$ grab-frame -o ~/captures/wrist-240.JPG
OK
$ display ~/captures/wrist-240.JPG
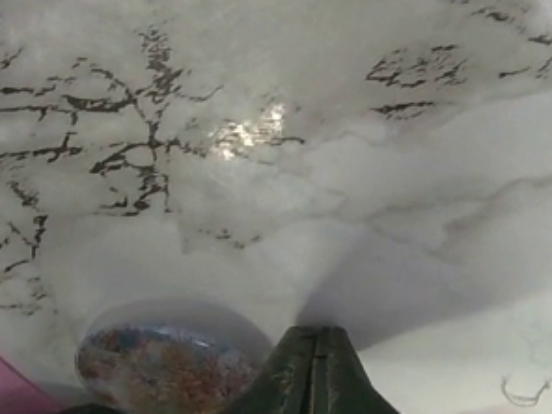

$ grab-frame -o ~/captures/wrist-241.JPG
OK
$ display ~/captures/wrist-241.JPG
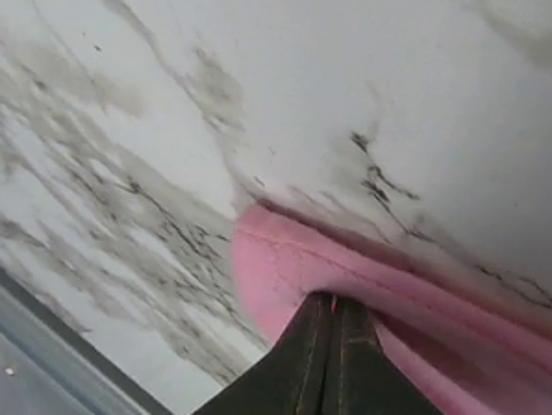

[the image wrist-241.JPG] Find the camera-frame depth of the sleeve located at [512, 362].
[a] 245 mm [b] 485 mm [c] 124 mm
c
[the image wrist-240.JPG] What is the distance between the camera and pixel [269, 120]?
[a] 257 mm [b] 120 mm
b
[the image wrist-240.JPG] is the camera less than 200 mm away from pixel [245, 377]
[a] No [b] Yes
b
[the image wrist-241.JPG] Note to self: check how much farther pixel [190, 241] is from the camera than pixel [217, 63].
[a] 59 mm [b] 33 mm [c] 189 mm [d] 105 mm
a
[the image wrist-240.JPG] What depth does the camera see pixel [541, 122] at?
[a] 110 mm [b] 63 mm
a
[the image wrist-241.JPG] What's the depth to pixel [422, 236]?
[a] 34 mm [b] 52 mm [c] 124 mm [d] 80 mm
c
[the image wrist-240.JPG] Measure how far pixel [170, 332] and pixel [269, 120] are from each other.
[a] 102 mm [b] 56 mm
b
